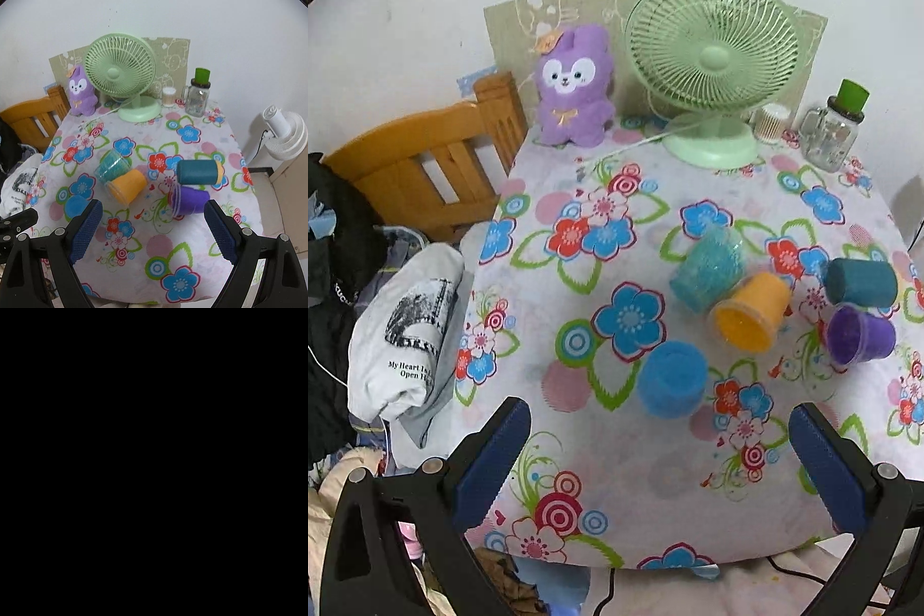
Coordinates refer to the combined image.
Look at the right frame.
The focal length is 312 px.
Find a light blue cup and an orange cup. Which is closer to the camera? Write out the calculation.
Light blue cup: pixel (707, 268), depth ≈ 32.3 cm
Orange cup: pixel (750, 310), depth ≈ 28.9 cm
Compare the depths: 28.9 < 32.3
Answer: orange cup
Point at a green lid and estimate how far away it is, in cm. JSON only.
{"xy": [853, 96], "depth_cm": 34.7}
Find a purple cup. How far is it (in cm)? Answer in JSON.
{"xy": [860, 334], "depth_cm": 30.5}
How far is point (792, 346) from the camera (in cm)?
35.1
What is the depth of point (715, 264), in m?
0.32
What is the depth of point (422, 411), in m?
0.42
